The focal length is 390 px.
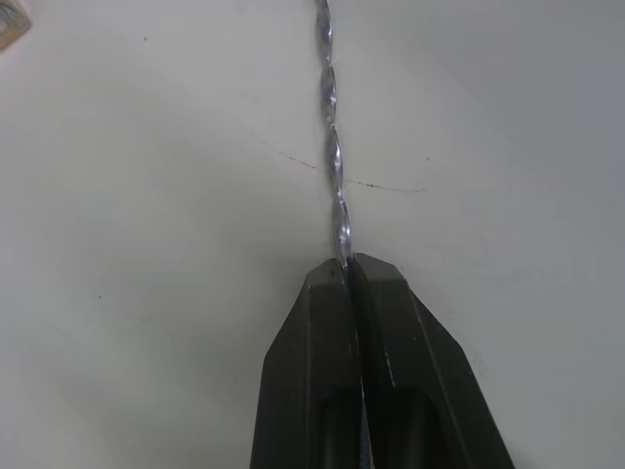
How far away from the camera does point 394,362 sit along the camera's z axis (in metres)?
0.061

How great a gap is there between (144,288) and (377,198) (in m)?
0.068

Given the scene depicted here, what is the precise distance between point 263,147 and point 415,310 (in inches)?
2.55

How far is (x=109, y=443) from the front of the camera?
0.095 meters

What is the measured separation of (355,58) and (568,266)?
0.081 meters

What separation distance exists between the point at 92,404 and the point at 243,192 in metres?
0.068

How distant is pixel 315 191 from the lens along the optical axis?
0.106 metres

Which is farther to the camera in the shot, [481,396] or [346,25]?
[346,25]

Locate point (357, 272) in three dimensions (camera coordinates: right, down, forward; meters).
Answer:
(0.010, 0.009, 0.090)

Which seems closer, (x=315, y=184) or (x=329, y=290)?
(x=329, y=290)

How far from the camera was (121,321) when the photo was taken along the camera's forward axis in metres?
0.104

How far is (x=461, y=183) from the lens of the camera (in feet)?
0.335

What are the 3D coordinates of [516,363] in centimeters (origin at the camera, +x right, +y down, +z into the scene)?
(4.8, 3.1, 9.1)

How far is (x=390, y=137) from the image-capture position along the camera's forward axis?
0.350 ft

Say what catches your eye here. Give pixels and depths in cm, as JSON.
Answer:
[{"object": "thin twisted spoon", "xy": [332, 147], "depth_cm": 10.8}]

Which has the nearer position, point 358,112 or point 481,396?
point 481,396

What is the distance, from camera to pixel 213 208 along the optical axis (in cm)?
10.8

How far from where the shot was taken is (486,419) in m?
0.056
